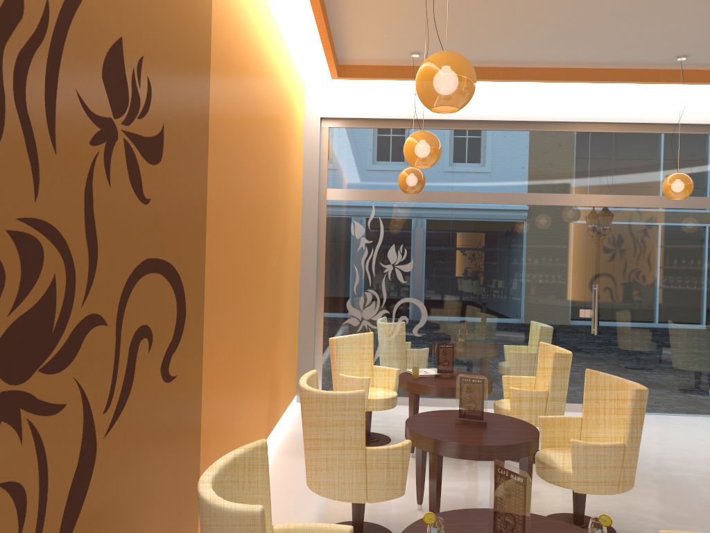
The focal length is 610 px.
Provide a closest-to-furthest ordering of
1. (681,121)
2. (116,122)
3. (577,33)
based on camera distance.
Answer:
(116,122) < (577,33) < (681,121)

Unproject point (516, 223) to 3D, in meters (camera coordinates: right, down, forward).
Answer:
(1.97, -0.53, 7.50)

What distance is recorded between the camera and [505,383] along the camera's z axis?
5.97m

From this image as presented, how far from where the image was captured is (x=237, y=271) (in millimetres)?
4309

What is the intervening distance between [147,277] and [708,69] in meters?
6.81

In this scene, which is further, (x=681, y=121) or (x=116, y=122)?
(x=681, y=121)

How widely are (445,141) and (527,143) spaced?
100 centimetres

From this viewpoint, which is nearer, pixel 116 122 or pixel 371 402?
pixel 116 122

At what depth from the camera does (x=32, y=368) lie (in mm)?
1806

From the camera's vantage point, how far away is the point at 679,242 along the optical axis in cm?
741

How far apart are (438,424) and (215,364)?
1517 mm

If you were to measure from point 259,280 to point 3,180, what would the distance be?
3.47 metres

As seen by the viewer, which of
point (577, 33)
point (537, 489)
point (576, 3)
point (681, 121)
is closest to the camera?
point (537, 489)

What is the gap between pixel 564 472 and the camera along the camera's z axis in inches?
153

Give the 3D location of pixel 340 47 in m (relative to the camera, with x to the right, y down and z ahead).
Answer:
(-0.16, -2.31, 6.49)

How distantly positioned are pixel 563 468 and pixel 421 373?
2.04 meters

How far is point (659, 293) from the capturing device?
7.42 m

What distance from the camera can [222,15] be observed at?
3746mm

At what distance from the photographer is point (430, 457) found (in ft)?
12.4

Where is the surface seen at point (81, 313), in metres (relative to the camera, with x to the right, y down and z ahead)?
(-0.93, 0.16, 2.09)

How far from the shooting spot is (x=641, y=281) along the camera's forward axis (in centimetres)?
743

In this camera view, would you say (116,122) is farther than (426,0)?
No

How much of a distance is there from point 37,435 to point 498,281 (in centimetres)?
629
